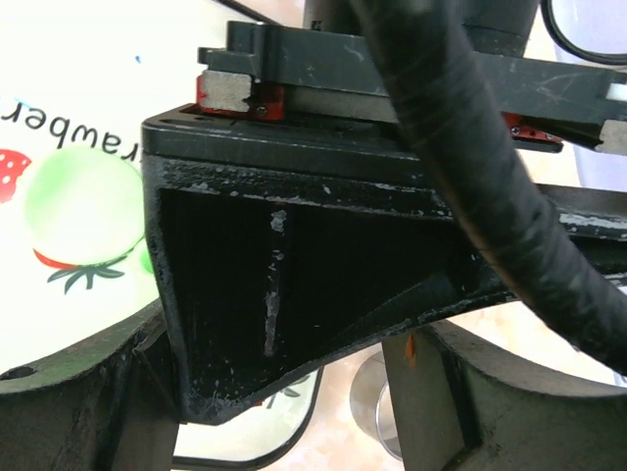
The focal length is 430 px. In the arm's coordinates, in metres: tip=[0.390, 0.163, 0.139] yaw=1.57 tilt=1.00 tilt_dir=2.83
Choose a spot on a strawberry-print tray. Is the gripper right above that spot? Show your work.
Strawberry-print tray: at (21, 270)
Where the gripper would land: (288, 296)
Error right in the image ~ -0.095 m
Error up in the image ~ 0.008 m
Image right, in the arm's axes = (cos(yaw), sin(yaw)) = (cos(1.57), sin(1.57)) = (0.001, 1.000)
Image up, in the arm's axes = (-sin(yaw), cos(yaw)) = (-1.000, 0.001)
Move = error right * image right + error up * image up = -0.095 * (0.001, 1.000) + 0.008 * (-1.000, 0.001) = (-0.008, -0.095) m
Goal = tip + move = (0.390, 0.163) + (-0.008, -0.095) = (0.382, 0.068) m
Length of the move = sqrt((-0.008)**2 + (-0.095)**2) = 0.095 m
Lined up (within 0.02 m)? 0.095 >= 0.02, so no
